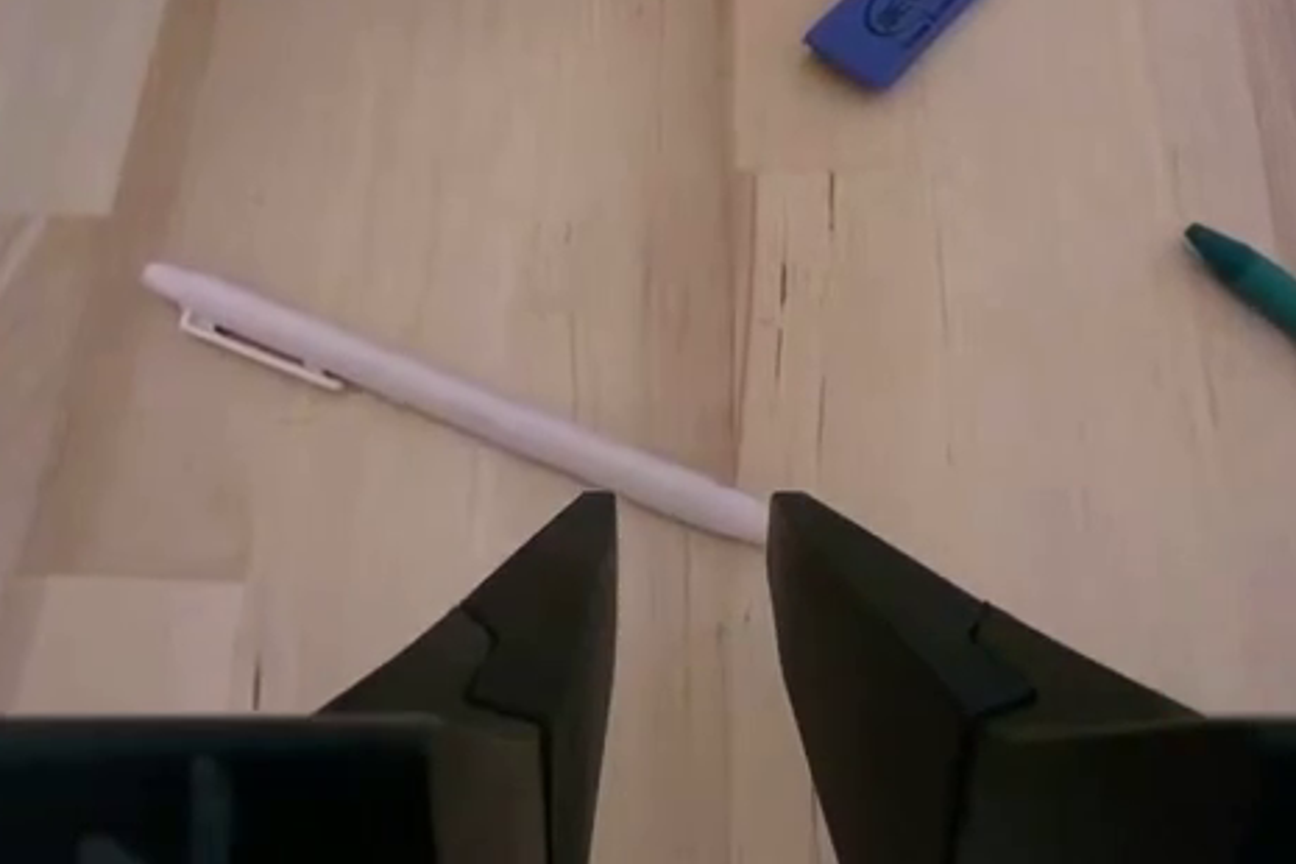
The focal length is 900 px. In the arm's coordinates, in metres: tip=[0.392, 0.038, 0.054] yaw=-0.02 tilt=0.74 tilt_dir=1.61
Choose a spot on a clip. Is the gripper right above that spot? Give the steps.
Clip: pixel (266, 355)
Where the gripper would land: (699, 600)
Offset right in the picture: about -0.089 m
Offset up in the picture: about 0.050 m
Picture right, in the arm's axes = (cos(yaw), sin(yaw)) = (cos(-0.02), sin(-0.02)) = (1.000, -0.020)
Picture up, in the arm's axes = (-sin(yaw), cos(yaw)) = (0.020, 1.000)
Move = offset right * picture right + offset up * picture up = -0.089 * (1.000, -0.020) + 0.050 * (0.020, 1.000) = (-0.088, 0.052) m
Goal = tip + move = (0.392, 0.038) + (-0.088, 0.052) = (0.304, 0.090) m
Length of the move = sqrt((-0.088)^2 + 0.052^2) = 0.102 m
Lined up (within 0.02 m)? 0.102 >= 0.02, so no
